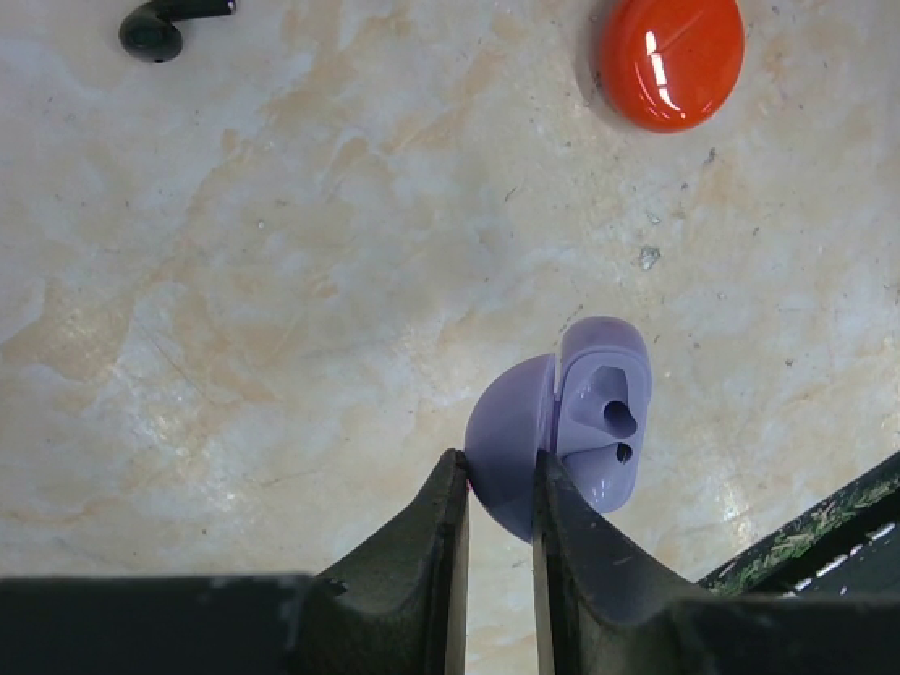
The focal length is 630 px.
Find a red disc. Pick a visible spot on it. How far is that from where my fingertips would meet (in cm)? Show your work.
Where the fingertips would meet: pixel (504, 471), depth ≈ 14.9 cm
Red disc: pixel (670, 52), depth ≈ 20.0 cm
Ahead = object depth - fingertip depth = 20.0 - 14.9 = 5.1 cm
Right of the fingertips ≈ 5.3 cm
Down from the fingertips ≈ -12.7 cm
Distance = √(ahead² + right² + down²) = √(5.1² + 5.3² + (-12.7)²) = 14.7 cm
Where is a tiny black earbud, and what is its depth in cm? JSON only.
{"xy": [148, 33], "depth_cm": 16.8}
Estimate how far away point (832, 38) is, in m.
0.234
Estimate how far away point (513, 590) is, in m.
0.285
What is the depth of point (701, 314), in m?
0.261
